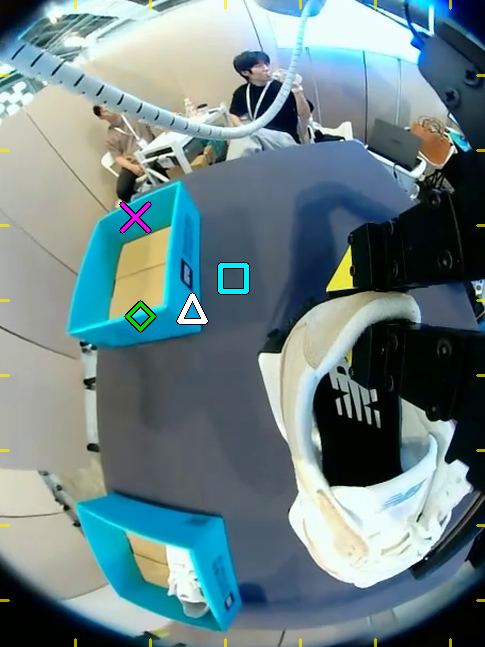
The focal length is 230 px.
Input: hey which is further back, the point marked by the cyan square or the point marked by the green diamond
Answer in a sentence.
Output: My answer is the point marked by the cyan square.
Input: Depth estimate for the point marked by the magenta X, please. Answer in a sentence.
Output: The camera is 56.6 cm from the point marked by the magenta X.
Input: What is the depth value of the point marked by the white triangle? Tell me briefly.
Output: Roughly 45.0 cm.
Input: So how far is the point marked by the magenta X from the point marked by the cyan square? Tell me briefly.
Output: 37.5 cm or so.
